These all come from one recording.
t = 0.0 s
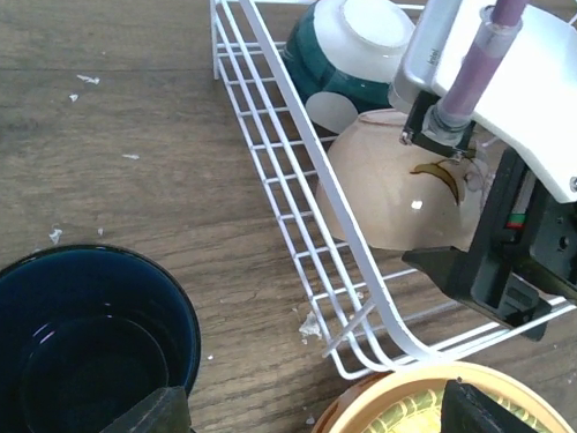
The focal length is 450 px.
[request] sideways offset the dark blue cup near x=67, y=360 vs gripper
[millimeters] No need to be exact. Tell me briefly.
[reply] Roughly 130mm left for the dark blue cup near x=67, y=360.
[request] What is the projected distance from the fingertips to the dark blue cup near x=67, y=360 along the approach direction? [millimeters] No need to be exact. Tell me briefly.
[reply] 117mm forward.
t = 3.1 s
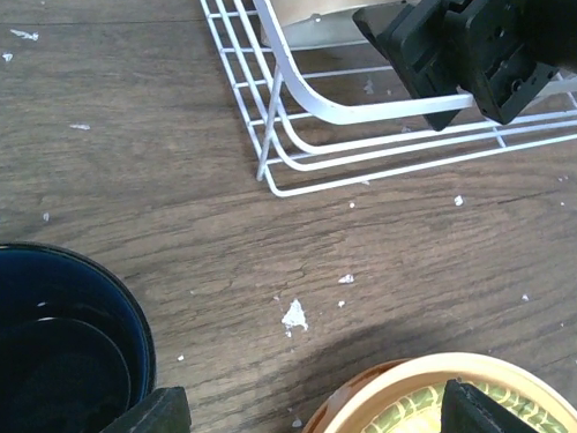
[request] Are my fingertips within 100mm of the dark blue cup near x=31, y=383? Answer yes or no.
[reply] No.
